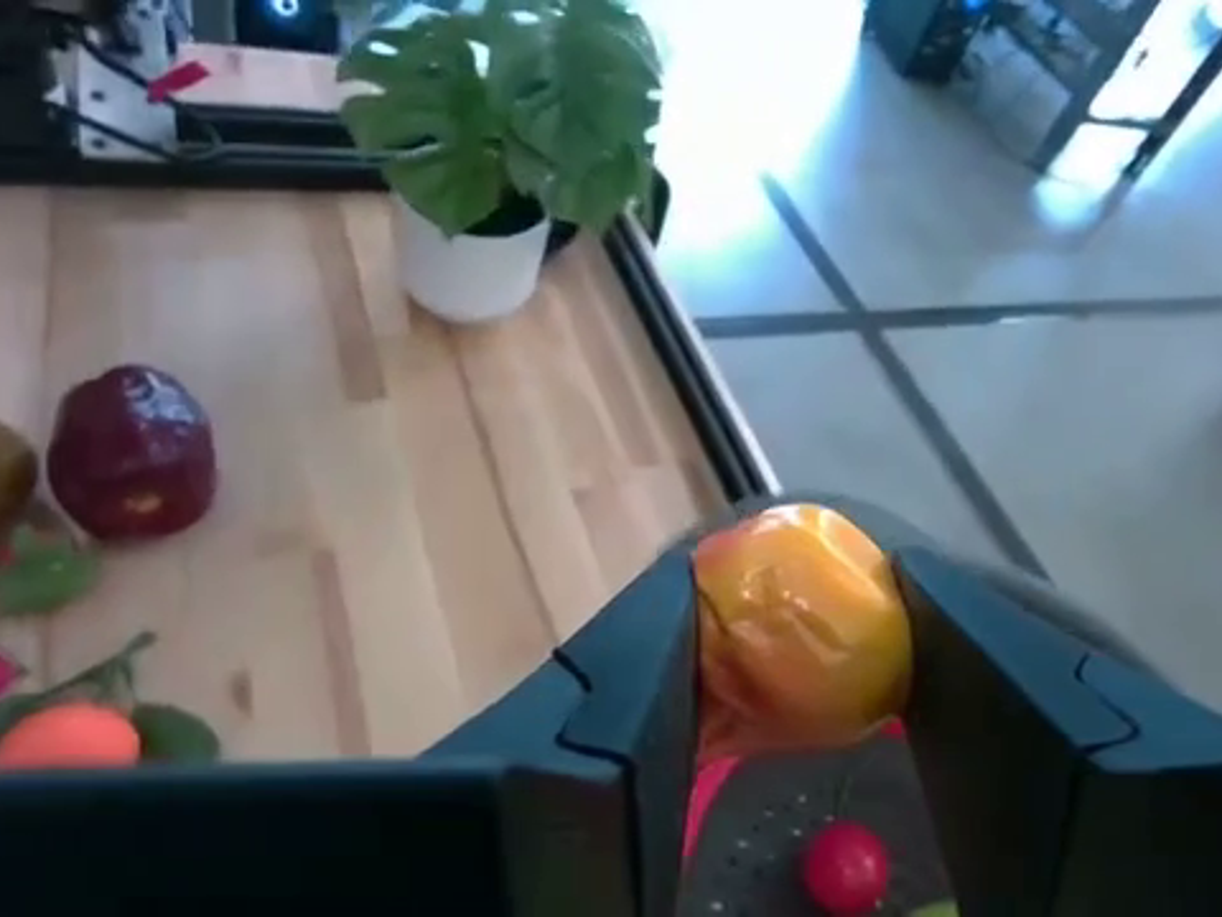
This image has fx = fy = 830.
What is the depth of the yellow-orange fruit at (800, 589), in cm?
9.6
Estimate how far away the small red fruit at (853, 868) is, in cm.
24.7
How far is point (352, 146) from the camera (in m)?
0.61
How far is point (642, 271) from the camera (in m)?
0.63
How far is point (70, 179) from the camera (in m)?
0.52
